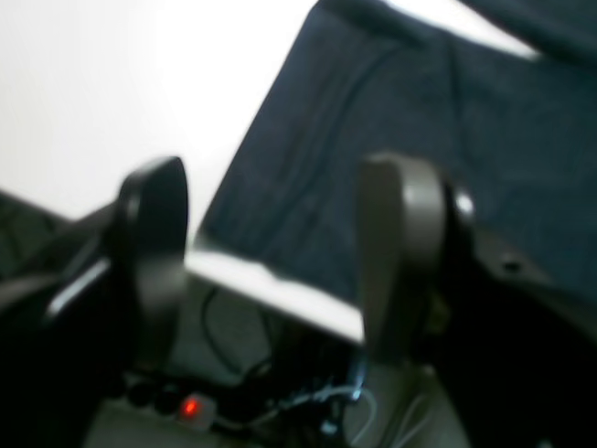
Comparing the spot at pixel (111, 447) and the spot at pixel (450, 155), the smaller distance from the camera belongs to the spot at pixel (450, 155).
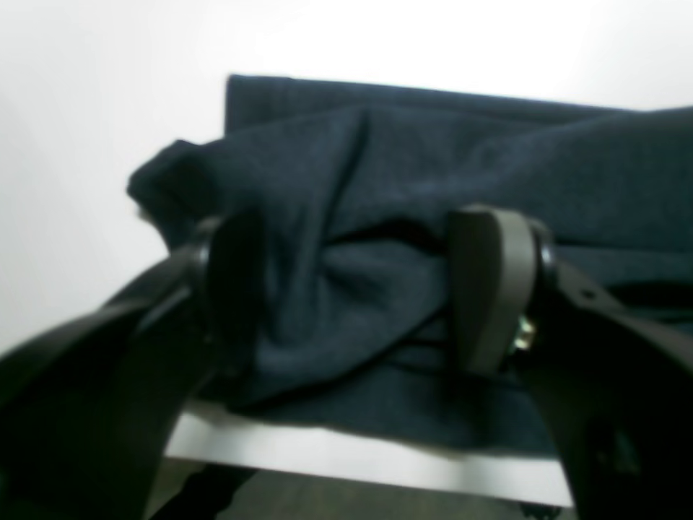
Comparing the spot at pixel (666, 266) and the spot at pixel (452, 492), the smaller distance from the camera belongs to the spot at pixel (666, 266).
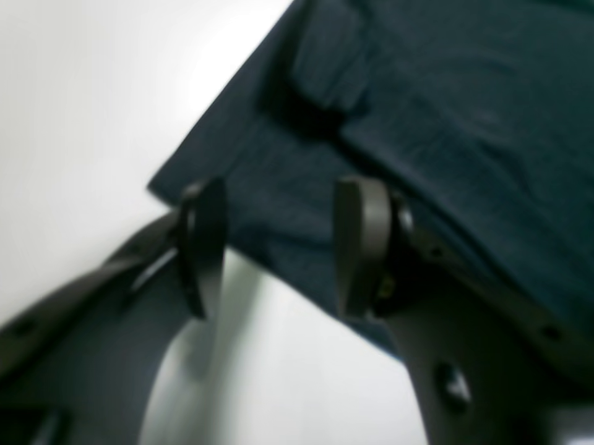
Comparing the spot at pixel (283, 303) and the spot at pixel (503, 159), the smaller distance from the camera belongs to the spot at pixel (283, 303).
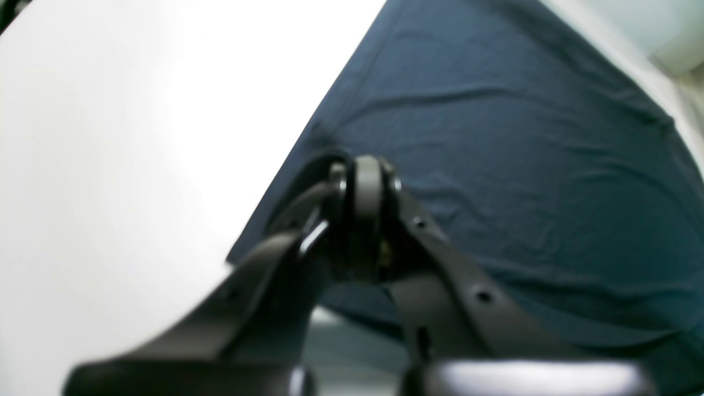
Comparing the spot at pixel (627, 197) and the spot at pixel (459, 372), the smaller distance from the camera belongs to the spot at pixel (459, 372).
